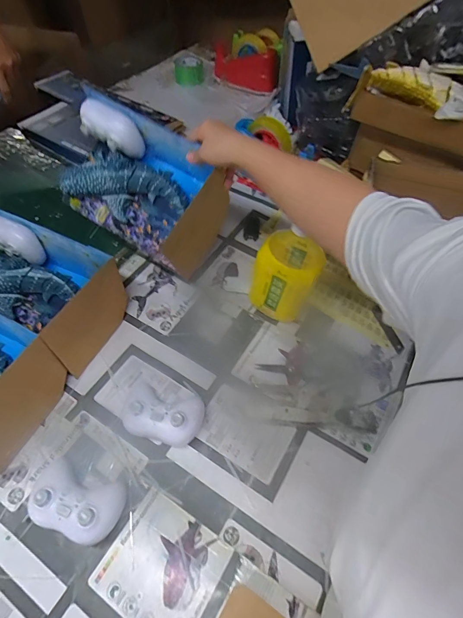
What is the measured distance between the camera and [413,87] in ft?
1.915

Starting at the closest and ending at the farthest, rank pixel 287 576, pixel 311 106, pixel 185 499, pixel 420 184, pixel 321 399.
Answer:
1. pixel 287 576
2. pixel 185 499
3. pixel 321 399
4. pixel 420 184
5. pixel 311 106

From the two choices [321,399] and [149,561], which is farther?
[321,399]

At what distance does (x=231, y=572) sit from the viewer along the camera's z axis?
404 mm

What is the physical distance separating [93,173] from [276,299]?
14.20 inches

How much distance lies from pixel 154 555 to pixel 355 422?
1.017 feet

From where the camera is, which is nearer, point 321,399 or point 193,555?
point 193,555

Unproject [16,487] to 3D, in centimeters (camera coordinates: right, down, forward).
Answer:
(-28.5, 23.7, 45.5)

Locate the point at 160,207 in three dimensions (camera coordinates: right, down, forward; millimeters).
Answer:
(-120, -172, 585)

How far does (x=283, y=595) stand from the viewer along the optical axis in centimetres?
39.2

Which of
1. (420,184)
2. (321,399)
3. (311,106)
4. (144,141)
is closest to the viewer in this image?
(321,399)

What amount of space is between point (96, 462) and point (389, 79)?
2.485 feet

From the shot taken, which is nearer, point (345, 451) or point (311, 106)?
point (345, 451)

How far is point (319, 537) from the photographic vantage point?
1.398 feet

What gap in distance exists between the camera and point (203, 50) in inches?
51.02

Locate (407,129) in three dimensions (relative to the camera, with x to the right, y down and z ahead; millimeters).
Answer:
(321, -327, 626)

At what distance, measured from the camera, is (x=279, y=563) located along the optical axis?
1.342 ft

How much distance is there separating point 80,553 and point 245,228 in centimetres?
59.6

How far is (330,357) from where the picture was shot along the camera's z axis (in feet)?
1.869

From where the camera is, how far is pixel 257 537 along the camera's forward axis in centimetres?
42.4

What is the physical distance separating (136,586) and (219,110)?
1193 mm

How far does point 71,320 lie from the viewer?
1.784ft

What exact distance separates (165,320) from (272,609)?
418mm
